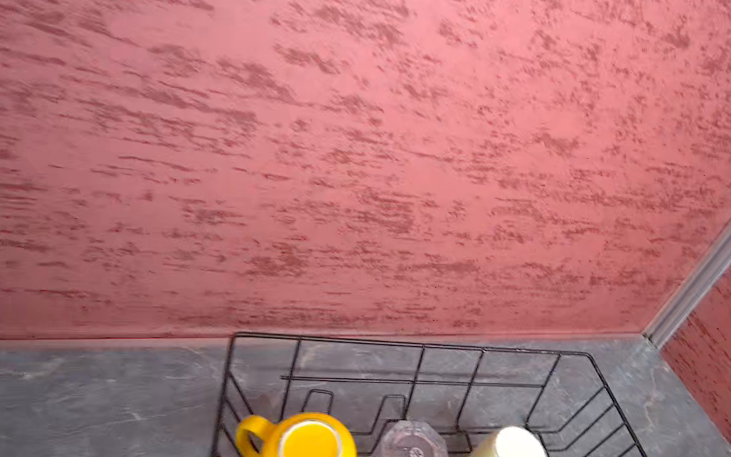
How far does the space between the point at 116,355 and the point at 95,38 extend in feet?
1.04

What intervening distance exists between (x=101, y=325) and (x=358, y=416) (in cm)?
32.4

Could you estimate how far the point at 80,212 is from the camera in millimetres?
499

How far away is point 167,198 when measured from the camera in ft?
1.65

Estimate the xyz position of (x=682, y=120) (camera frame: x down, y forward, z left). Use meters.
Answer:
(-0.139, 0.555, -0.430)

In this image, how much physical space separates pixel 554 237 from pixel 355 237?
302mm

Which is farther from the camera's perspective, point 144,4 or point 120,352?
point 120,352

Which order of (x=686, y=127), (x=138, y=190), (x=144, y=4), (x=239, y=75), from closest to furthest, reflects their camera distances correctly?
1. (x=144, y=4)
2. (x=239, y=75)
3. (x=138, y=190)
4. (x=686, y=127)

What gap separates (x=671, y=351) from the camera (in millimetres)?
805

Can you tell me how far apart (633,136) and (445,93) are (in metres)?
0.28

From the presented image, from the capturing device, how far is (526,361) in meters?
0.68

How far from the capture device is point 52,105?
0.44m

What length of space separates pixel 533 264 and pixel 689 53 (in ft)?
1.05

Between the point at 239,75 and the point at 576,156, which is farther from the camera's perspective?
the point at 576,156

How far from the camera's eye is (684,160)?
1.953ft

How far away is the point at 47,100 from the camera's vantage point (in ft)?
1.44

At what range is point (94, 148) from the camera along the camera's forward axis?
0.47 metres

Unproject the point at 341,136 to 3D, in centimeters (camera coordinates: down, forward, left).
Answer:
(-8.7, 49.2, 2.0)

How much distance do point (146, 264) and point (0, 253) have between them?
0.402ft

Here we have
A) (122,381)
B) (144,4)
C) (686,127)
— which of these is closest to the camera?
(144,4)

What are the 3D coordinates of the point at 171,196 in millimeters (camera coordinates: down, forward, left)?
(-26, 503, 193)

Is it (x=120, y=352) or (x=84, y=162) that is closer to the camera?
(x=84, y=162)

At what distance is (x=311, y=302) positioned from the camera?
0.62m
